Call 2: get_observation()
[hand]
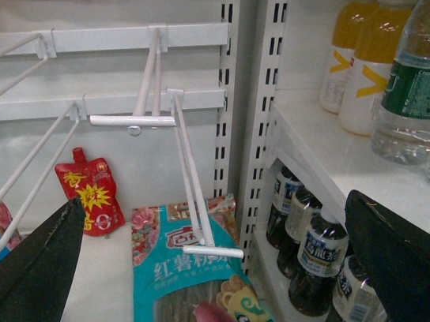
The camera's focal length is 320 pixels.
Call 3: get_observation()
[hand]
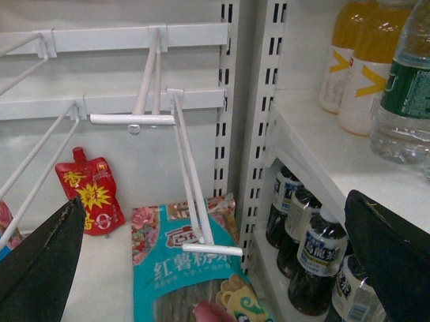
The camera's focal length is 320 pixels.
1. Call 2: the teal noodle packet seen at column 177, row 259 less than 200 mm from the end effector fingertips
Nope.
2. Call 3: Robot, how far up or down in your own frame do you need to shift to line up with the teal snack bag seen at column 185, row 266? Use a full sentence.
On the wrist cam picture, the teal snack bag seen at column 185, row 266 is away from where the fingers aim, vertically, by 343 mm down.
